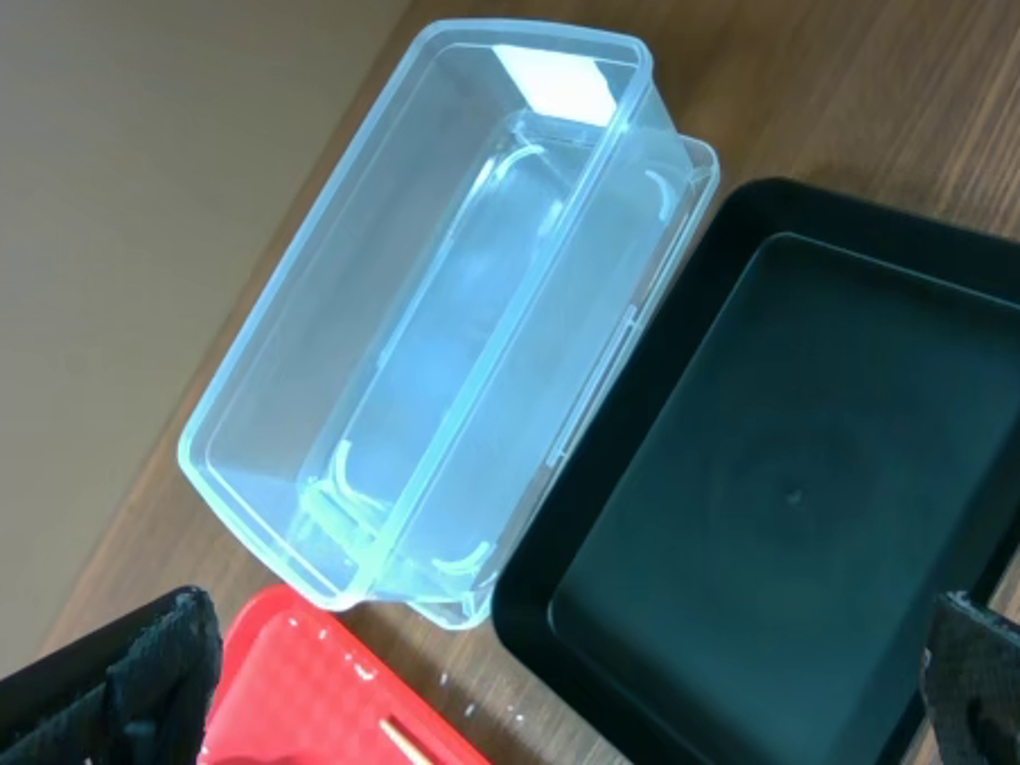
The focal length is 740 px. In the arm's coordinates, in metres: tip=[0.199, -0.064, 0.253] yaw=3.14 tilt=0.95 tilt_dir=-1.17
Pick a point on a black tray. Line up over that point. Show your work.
Black tray: pixel (824, 472)
Spot straight below the gripper: (870, 663)
Offset right in the picture: about -0.008 m
Offset up in the picture: about 0.083 m
Picture right, in the arm's axes = (cos(yaw), sin(yaw)) = (cos(3.14), sin(3.14)) = (-1.000, 0.002)
Picture up, in the arm's axes = (-sin(yaw), cos(yaw)) = (-0.002, -1.000)
Move = offset right * picture right + offset up * picture up = -0.008 * (-1.000, 0.002) + 0.083 * (-0.002, -1.000) = (0.008, -0.083) m
Goal = tip + move = (0.199, -0.064) + (0.008, -0.083) = (0.207, -0.147) m
Distance to move = sqrt(0.008^2 + (-0.083)^2) = 0.083 m
Already lined up (within 0.02 m)? 0.083 >= 0.02, so no
